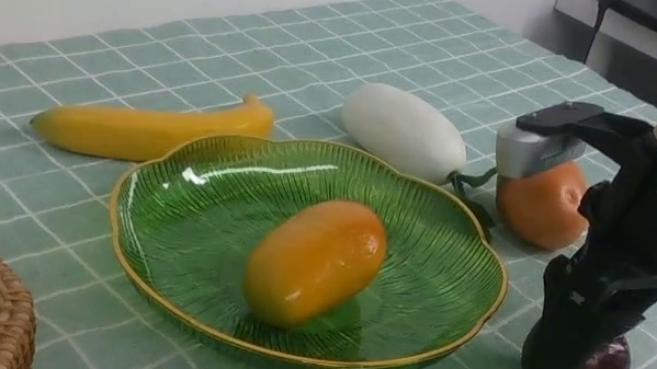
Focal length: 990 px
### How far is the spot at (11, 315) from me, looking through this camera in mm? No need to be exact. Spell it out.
Three hundred seventy-three millimetres

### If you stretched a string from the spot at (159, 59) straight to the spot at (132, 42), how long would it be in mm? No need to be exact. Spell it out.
Forty-two millimetres

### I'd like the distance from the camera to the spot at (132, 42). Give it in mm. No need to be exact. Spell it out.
Nine hundred sixty-seven millimetres

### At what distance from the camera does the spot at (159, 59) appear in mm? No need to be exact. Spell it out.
Nine hundred forty-five millimetres

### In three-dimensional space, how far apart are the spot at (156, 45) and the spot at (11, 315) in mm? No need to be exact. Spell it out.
Six hundred thirty-two millimetres

